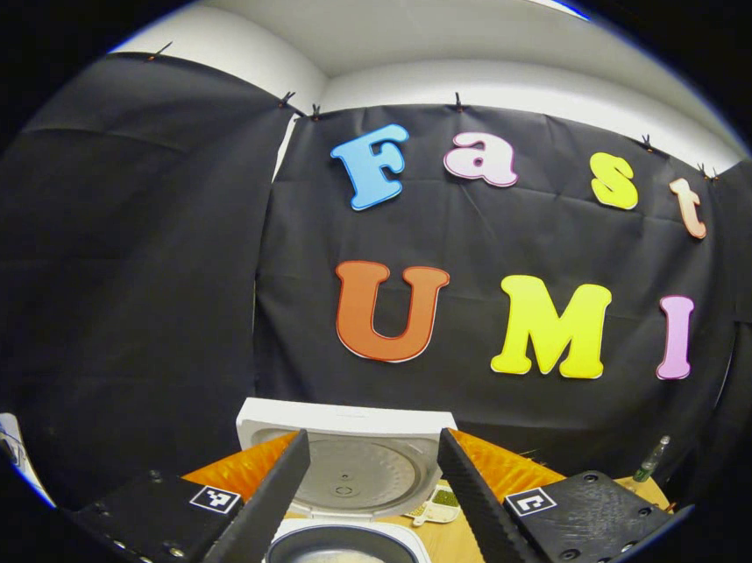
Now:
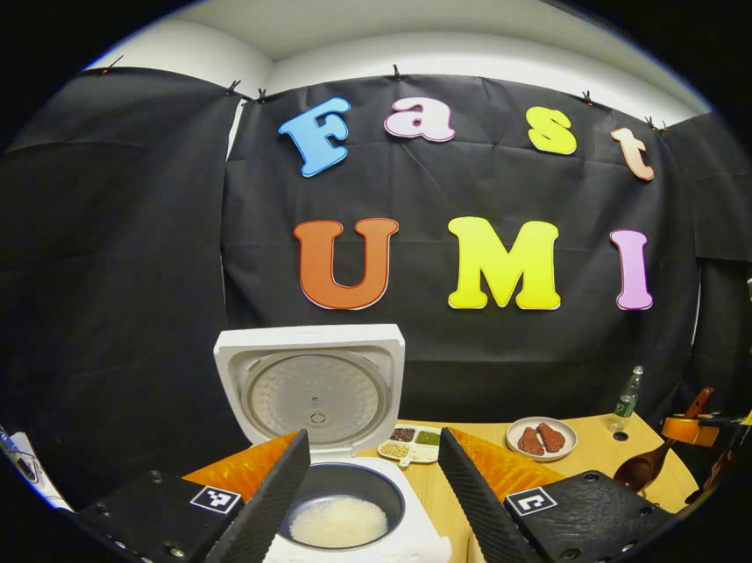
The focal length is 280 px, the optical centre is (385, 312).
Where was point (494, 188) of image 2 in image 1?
[553, 244]
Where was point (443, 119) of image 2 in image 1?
[505, 161]
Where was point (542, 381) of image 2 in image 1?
[570, 448]
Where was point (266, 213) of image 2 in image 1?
[309, 244]
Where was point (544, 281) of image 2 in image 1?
[590, 349]
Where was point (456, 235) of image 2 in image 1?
[508, 294]
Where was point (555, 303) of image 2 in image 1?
[597, 372]
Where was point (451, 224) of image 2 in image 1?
[505, 282]
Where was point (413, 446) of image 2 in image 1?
[429, 506]
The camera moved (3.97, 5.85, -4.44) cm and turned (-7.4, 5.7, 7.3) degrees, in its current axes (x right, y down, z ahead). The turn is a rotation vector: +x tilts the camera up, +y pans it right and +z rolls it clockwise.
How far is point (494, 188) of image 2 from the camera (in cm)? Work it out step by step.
In image 1: (553, 244)
Lens distortion: too large to triangulate
Estimated depth ≈ 67.1 cm
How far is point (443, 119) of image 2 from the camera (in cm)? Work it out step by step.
In image 1: (505, 161)
Lens distortion: too large to triangulate
Estimated depth ≈ 64.8 cm
